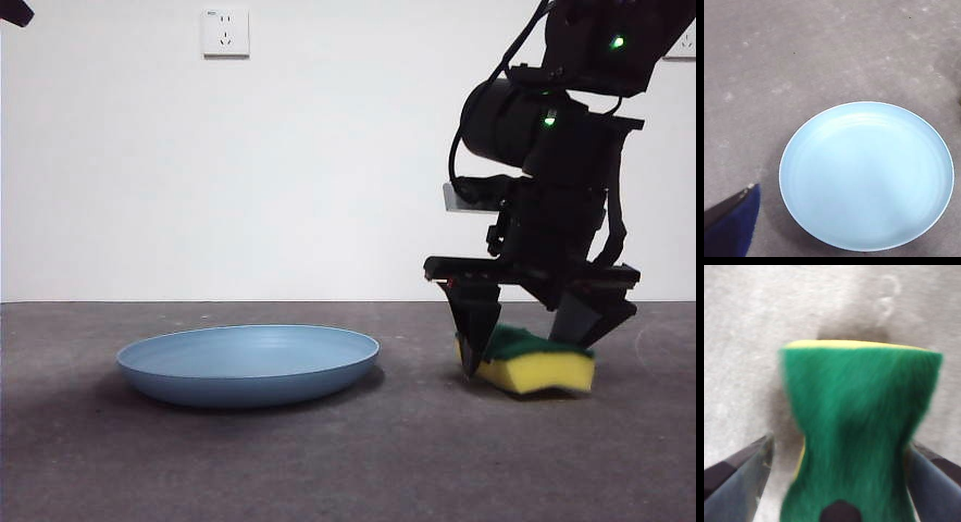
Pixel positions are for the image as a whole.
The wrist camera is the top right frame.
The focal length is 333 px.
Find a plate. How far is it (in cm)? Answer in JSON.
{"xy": [865, 174], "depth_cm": 40.1}
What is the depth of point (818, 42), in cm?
57.5
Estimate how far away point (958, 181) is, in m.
0.401
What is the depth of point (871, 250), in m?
0.324
